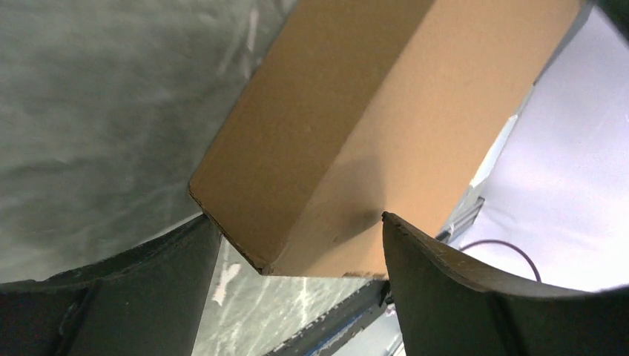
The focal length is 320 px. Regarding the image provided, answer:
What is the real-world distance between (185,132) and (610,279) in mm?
778

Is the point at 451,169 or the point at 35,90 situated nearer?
the point at 35,90

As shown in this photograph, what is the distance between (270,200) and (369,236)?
6.1 cm

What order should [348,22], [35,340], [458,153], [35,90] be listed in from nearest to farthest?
[35,340] → [35,90] → [348,22] → [458,153]

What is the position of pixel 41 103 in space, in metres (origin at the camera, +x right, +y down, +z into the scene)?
(-0.081, -0.023, 0.094)

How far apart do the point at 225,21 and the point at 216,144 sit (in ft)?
0.163

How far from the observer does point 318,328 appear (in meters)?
0.355

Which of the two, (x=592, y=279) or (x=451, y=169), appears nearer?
(x=451, y=169)

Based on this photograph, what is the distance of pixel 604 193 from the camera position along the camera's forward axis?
0.563 metres

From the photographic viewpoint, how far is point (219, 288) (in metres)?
0.196

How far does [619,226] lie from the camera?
0.560m

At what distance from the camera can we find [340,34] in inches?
4.79

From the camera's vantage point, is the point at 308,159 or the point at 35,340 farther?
the point at 308,159

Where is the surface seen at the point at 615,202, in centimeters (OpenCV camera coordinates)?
(53.0, 4.0, 55.6)

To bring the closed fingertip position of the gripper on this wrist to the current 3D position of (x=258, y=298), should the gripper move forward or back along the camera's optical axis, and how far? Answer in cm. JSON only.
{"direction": "forward", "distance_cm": 8.6}

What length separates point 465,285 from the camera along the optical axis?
69mm

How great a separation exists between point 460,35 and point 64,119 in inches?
5.76

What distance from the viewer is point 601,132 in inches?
21.66

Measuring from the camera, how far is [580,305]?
0.042 meters

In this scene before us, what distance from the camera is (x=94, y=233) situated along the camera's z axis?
0.125 metres

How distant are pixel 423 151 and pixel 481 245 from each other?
69.7cm

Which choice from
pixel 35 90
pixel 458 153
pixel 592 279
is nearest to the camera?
pixel 35 90

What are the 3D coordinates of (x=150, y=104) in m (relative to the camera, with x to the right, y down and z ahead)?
(-0.060, -0.028, 0.117)

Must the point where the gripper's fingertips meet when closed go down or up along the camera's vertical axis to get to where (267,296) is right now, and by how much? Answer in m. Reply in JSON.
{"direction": "down", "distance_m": 0.071}

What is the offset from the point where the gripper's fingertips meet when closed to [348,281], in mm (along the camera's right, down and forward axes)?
(44, 93, 201)

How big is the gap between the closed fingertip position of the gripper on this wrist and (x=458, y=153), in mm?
110

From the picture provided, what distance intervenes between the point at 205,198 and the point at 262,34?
0.073m
